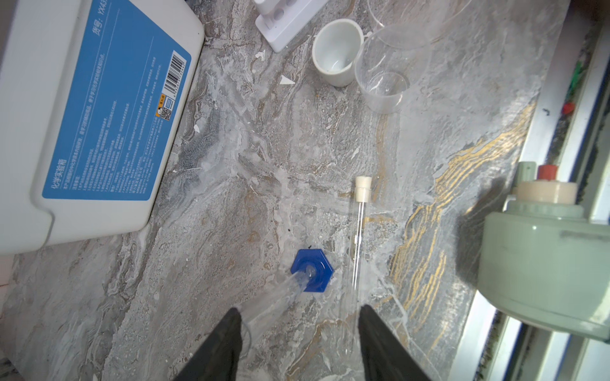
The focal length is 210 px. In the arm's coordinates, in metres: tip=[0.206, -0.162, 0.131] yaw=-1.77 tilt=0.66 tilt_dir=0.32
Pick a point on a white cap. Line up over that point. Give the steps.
White cap: at (363, 180)
Spot straight below the gripper: (342, 263)
Error right in the picture ≈ 0.024 m
Error up in the picture ≈ 0.073 m
Picture right, in the arm's axes = (cos(yaw), sin(yaw)) = (cos(-1.77), sin(-1.77)) = (-0.198, -0.980)
Picture up, in the arm's axes = (-sin(yaw), cos(yaw)) = (0.980, -0.198)
Move = error right · picture right + error up · picture up = 0.024 · (-0.198, -0.980) + 0.073 · (0.980, -0.198) = (0.067, -0.038) m
Target = tip + move = (0.206, -0.162) + (0.067, -0.038) = (0.273, -0.200) m
Length of the move = √(0.067² + (-0.038)²) = 0.077 m
Lined up before the move (within 0.02 m)? 0.077 ≥ 0.02, so no
